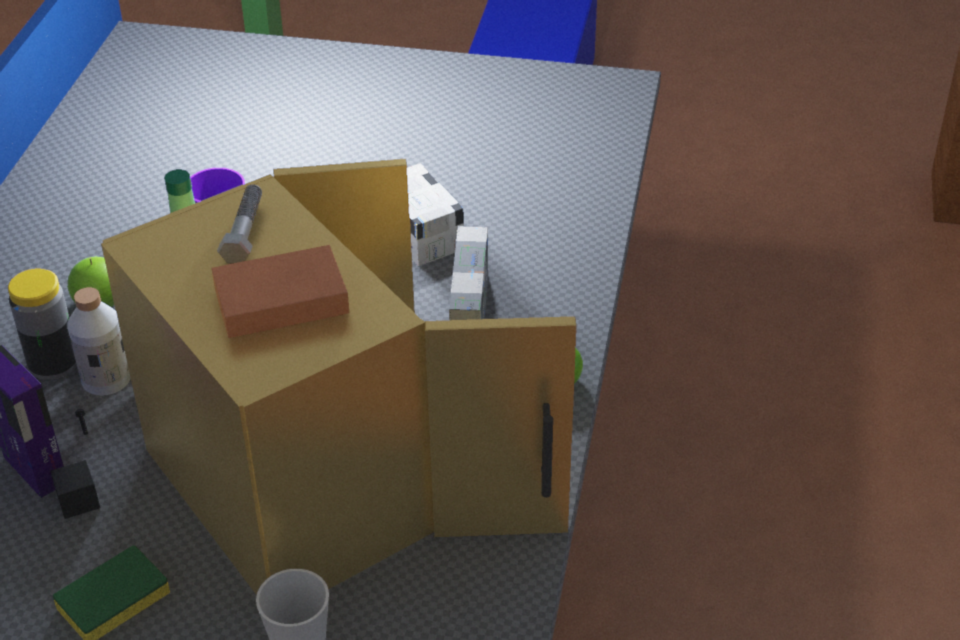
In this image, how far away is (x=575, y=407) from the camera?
1.916m

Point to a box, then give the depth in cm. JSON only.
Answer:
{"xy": [280, 291], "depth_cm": 154.7}

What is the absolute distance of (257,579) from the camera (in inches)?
65.66

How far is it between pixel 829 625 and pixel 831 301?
817 mm

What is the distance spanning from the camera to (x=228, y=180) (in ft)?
7.039

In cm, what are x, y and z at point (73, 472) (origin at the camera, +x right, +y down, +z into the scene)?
(-47.4, 17.8, 178.4)

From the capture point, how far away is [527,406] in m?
1.622

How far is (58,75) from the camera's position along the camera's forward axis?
2432mm

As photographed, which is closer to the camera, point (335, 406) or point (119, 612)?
point (335, 406)

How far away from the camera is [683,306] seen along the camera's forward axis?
10.084 ft

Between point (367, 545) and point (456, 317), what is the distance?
1.186ft

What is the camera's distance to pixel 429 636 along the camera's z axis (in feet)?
5.426

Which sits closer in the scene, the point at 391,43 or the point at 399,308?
the point at 399,308

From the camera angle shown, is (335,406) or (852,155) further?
(852,155)

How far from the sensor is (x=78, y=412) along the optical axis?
1906 mm

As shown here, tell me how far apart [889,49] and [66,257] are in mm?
2366

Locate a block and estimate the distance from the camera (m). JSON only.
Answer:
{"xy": [75, 489], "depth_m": 1.764}

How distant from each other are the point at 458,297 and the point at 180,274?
443mm

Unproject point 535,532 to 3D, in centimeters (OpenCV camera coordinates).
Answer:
(6.4, 24.4, 175.6)
